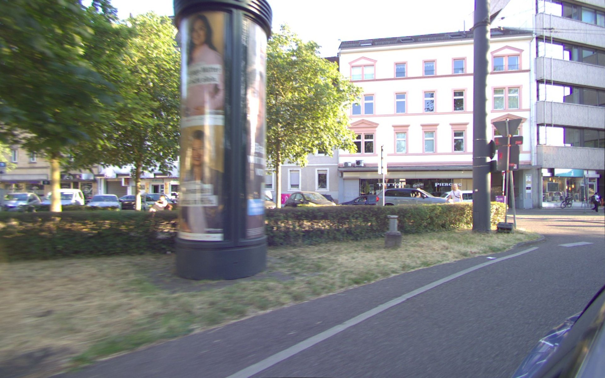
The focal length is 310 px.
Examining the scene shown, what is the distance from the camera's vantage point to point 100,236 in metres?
6.10

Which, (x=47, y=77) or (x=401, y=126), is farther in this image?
(x=401, y=126)

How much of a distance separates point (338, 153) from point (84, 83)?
2861 centimetres

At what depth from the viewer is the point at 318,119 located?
1336 cm

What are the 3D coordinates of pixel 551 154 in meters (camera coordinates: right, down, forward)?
(22.93, -2.70, 28.30)

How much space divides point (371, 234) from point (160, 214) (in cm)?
528

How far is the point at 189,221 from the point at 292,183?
28.1m

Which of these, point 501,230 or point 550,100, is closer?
point 501,230

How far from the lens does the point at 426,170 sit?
30.1 metres

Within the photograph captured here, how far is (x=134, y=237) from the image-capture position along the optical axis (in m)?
6.28

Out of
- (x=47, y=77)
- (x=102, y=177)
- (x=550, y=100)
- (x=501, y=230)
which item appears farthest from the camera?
(x=102, y=177)

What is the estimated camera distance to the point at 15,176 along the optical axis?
38.8m

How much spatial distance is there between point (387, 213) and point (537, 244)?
3847mm

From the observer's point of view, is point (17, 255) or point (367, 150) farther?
point (367, 150)

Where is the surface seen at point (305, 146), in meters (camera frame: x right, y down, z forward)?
(0.32, -1.80, 14.83)

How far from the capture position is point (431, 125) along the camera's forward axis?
99.2 feet

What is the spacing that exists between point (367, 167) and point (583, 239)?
21148mm

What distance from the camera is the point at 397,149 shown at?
102ft

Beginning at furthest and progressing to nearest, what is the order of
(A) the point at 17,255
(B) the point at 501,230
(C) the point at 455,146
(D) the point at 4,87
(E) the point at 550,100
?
1. (C) the point at 455,146
2. (E) the point at 550,100
3. (B) the point at 501,230
4. (A) the point at 17,255
5. (D) the point at 4,87

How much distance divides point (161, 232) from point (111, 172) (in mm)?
34287

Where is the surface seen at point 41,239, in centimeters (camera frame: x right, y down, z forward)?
(-479, 97, 583)

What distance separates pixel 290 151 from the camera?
16.7m

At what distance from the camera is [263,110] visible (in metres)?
5.37
